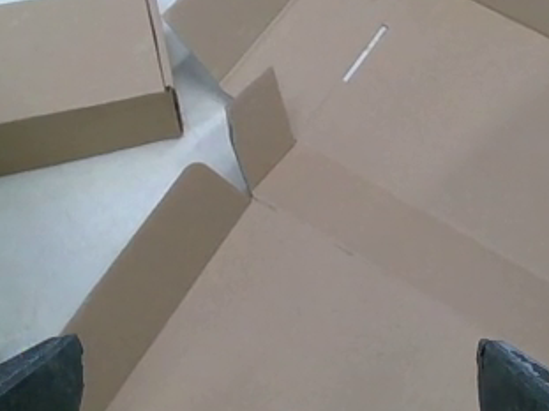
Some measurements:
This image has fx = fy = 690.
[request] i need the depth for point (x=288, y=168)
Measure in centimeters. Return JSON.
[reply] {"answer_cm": 45.7}
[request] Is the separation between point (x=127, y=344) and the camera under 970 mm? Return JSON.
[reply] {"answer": true}
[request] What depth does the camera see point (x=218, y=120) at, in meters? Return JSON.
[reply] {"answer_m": 0.474}
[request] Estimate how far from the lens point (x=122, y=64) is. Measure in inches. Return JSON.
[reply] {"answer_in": 16.9}
